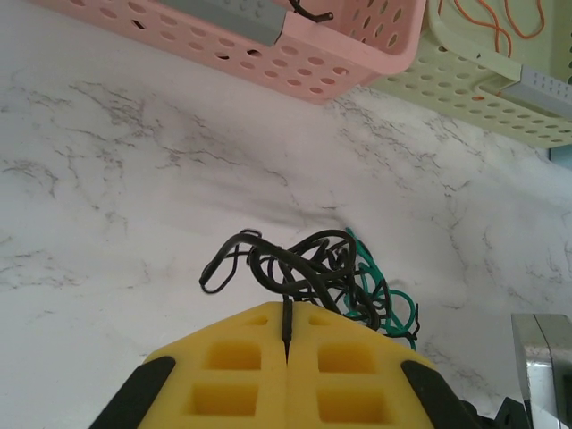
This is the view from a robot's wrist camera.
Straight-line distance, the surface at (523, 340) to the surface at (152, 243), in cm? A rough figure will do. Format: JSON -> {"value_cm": 19}
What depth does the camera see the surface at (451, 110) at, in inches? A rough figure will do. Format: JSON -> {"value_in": 10}
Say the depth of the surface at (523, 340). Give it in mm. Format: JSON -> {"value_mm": 149}
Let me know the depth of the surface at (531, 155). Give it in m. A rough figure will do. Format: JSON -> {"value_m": 0.31}
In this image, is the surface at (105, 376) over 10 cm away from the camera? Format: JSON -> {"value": true}
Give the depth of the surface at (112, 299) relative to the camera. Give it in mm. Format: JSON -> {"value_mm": 186}
